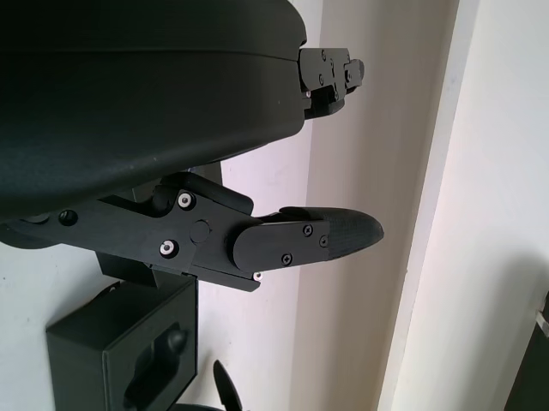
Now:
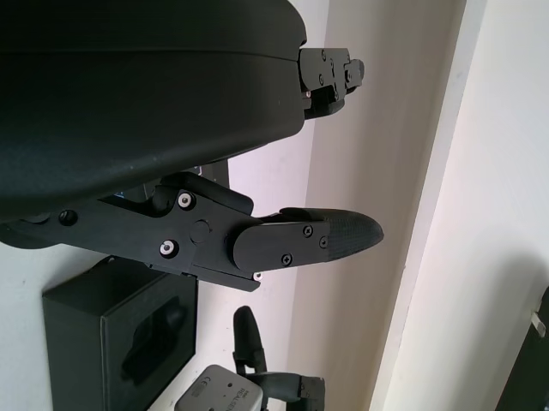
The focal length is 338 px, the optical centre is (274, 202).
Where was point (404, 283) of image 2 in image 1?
[406, 288]
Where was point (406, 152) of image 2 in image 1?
[403, 157]
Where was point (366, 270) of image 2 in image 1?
[368, 275]
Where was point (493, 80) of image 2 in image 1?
[488, 83]
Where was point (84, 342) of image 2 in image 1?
[87, 375]
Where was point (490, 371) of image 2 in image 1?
[496, 371]
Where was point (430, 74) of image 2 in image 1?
[424, 79]
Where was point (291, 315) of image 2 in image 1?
[295, 322]
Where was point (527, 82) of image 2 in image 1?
[522, 84]
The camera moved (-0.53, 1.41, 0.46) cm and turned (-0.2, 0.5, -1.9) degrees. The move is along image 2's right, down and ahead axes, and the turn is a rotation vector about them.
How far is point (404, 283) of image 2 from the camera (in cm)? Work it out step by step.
In image 1: (406, 288)
Lens distortion: small
With the camera's turn undone = (406, 288) rotated by (0.2, -0.5, 1.9) degrees = (400, 291)
Parallax in y = 291 − 283 = 8 px, too small to triangulate
Depth by eye ≈ 63.4 cm
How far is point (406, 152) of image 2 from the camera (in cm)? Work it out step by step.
In image 1: (403, 157)
Lens distortion: small
With the camera's turn undone = (403, 157) rotated by (0.2, -0.5, 1.9) degrees = (401, 160)
Parallax in y = 160 − 152 = 8 px, too small to triangulate
Depth by eye ≈ 60.4 cm
